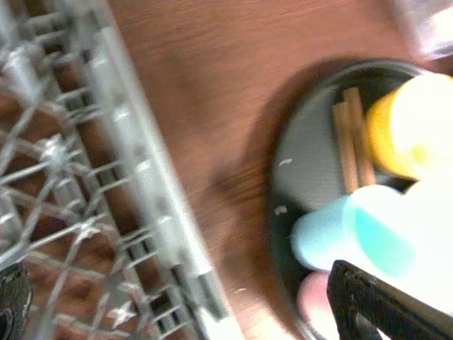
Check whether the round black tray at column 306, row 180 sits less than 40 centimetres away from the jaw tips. Yes
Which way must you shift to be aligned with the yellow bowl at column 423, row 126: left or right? Right
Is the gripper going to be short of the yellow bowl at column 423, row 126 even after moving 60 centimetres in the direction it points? No
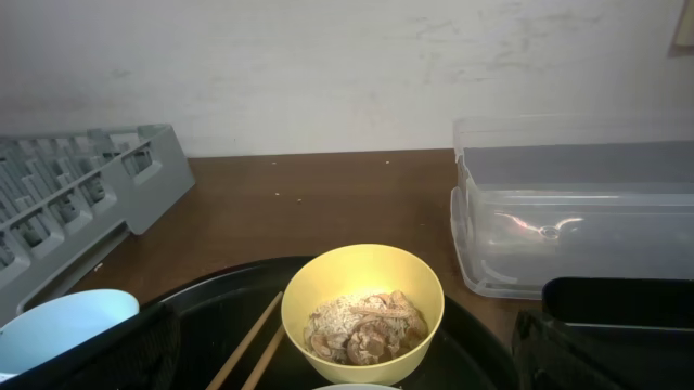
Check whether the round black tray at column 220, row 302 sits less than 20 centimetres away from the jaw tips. No
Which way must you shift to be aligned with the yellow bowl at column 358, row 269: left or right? Right
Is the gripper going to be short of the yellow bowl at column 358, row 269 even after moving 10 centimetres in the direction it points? Yes
